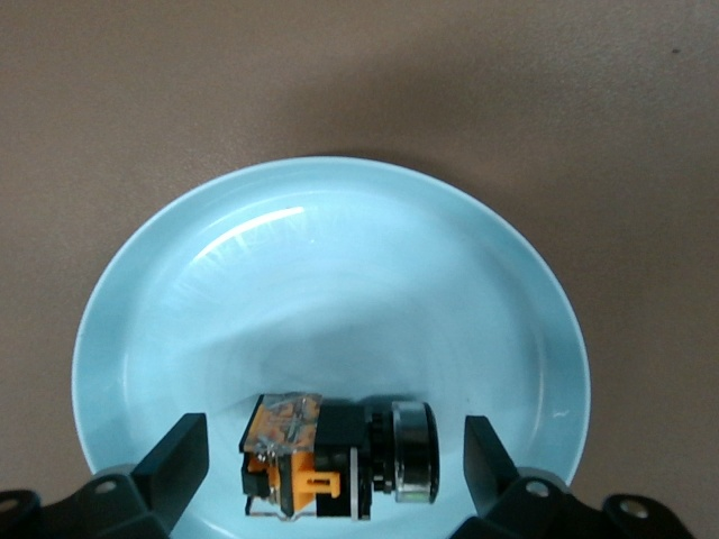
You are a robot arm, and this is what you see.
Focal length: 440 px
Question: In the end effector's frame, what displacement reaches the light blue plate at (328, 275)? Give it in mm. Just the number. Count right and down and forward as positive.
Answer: (-2, -62, -2)

